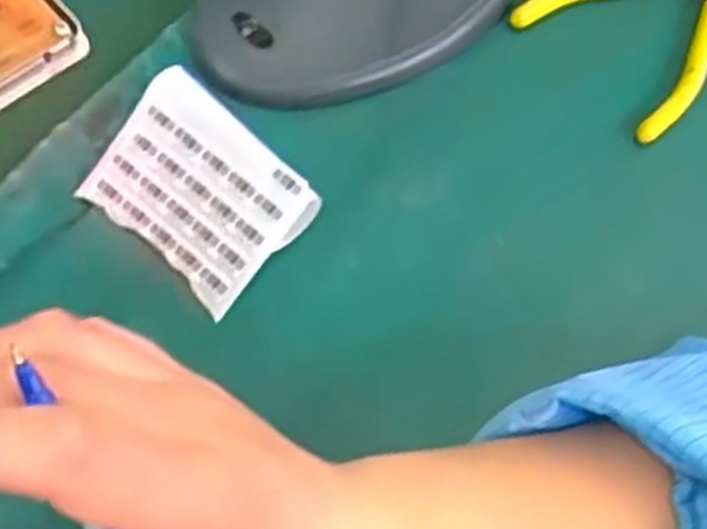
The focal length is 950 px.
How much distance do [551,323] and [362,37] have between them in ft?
0.54

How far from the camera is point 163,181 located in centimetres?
41.2

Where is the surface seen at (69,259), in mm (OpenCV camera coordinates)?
(-122, -1, 413)

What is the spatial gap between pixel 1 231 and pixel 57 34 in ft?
0.41

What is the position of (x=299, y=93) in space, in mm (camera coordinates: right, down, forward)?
(-25, -78, 449)

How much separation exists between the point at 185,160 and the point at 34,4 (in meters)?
0.10

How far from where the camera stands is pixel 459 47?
453 mm

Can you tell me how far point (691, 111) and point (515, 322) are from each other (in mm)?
128

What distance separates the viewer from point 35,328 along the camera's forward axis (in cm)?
24.4

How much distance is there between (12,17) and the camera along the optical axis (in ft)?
1.06

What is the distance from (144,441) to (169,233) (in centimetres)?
19.8

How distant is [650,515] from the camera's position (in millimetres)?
281

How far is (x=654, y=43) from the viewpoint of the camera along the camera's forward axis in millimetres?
447

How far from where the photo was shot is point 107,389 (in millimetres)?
233

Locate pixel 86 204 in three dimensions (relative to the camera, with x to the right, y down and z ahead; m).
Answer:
(-0.116, -0.025, 0.422)

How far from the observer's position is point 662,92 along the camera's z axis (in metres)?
0.43

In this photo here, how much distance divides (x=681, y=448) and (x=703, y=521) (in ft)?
0.11

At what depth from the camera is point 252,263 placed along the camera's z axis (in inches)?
15.52
